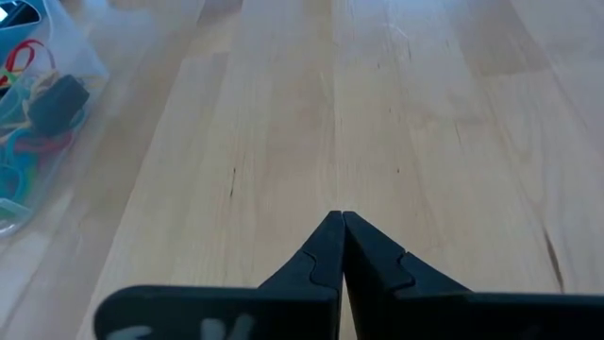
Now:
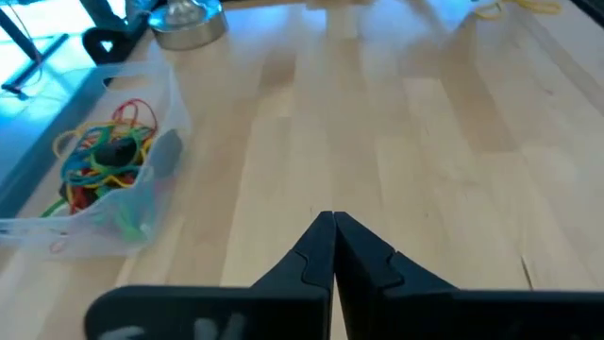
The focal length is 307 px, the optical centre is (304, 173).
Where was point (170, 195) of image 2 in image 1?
[65, 159]
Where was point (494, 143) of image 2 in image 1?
[507, 62]
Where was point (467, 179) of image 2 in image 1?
[464, 116]
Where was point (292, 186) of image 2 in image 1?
[216, 139]
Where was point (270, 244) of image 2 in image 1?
[174, 219]
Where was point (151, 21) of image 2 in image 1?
out of view
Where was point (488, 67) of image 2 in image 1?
out of view
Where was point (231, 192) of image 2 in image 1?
[139, 151]
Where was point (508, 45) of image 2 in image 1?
out of view
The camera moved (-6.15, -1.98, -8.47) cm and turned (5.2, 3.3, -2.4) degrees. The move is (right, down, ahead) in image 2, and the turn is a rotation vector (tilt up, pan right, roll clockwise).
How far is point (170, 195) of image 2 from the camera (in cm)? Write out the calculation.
Match in image 1: (65, 159)
Lens distortion: small
With the camera's turn undone = (65, 159) rotated by (-5.2, -3.3, 2.4) degrees = (36, 176)
Shift in x = 36 - 170 = -134 px
Pixels from centre = 36 - 304 = -268 px
Depth = (focal length * move right - pixels from centre * move ahead) / shift = (307 * (-6.15) - (-268) * (-8.47)) / (-134) = (-1888.05 - 2269.96) / (-134) = -4158.01 / (-134) = 31.0 cm
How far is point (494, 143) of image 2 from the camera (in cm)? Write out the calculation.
Match in image 1: (507, 62)
Lens distortion: small
With the camera's turn undone = (507, 62) rotated by (-5.2, -3.3, 2.4) degrees = (481, 103)
Shift in y = 103 - 143 = -40 px
Pixels from centre = 103 - 173 = -70 px
Depth = (focal length * move down - pixels from centre * move ahead) / shift = (307 * (-1.98) - (-70) * (-8.47)) / (-40) = (-607.86 - 592.9) / (-40) = -1200.76 / (-40) = 30.0 cm
